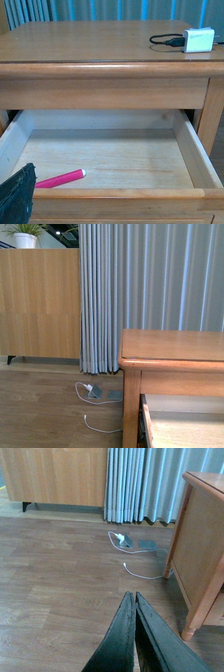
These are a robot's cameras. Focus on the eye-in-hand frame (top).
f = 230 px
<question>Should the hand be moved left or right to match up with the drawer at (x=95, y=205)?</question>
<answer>left</answer>
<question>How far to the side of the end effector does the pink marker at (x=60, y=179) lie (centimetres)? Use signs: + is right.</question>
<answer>-9.1</answer>
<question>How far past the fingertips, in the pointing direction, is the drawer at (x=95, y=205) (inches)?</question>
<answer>4.2</answer>
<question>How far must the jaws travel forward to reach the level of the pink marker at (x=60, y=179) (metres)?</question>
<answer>0.221</answer>
